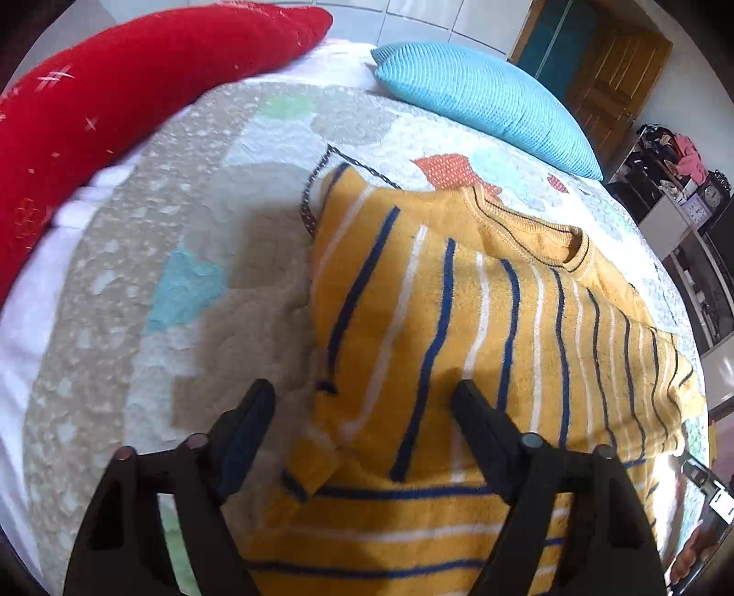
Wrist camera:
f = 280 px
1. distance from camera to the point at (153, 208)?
Estimated at 0.150 m.
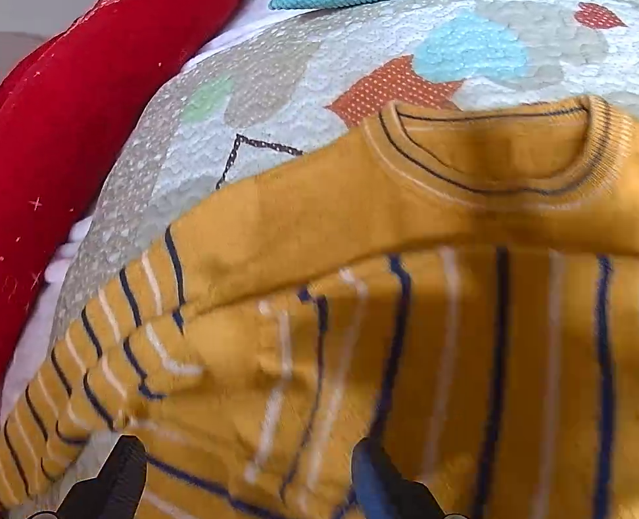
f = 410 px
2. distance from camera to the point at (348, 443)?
Estimated at 0.146 m.
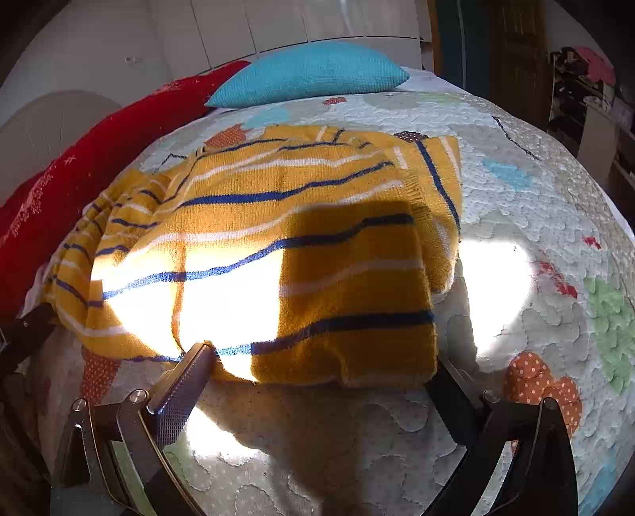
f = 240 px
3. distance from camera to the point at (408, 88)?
Estimated at 0.425 m.
